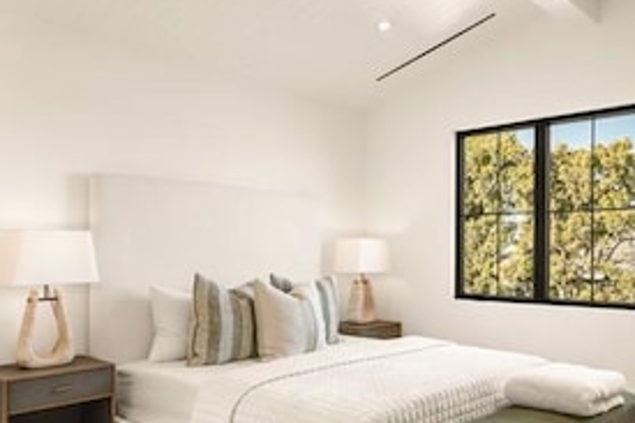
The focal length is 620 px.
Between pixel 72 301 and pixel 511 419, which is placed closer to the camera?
pixel 511 419

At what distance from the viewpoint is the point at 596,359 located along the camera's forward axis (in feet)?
13.4

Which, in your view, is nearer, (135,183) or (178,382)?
(178,382)

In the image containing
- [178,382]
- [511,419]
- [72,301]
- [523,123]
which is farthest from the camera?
[523,123]

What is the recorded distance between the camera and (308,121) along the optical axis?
5345 mm

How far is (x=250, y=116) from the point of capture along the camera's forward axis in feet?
16.2

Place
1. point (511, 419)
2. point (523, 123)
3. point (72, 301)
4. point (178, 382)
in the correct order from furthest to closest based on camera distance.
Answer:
point (523, 123), point (72, 301), point (178, 382), point (511, 419)

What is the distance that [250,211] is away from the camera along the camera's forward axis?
4676 mm

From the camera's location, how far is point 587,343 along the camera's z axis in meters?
4.14

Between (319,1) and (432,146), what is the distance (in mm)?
1737

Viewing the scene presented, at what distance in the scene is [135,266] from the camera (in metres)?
4.03

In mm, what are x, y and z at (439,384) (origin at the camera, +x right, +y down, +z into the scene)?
(582, 813, 2777)

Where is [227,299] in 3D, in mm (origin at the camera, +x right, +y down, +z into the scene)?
(-500, 527, 3660)

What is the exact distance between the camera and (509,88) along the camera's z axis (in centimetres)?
470

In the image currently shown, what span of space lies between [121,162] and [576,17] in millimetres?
3125

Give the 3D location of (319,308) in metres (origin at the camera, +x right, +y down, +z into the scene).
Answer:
(0.04, 0.65, 4.03)

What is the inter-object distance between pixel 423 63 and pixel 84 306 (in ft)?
10.3

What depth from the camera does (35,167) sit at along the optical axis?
149 inches

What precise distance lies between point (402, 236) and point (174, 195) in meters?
2.09

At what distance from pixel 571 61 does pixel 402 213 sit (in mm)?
1885

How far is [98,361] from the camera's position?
12.0 feet

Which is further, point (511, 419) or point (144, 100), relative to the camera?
point (144, 100)

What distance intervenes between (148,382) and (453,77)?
3.33 meters
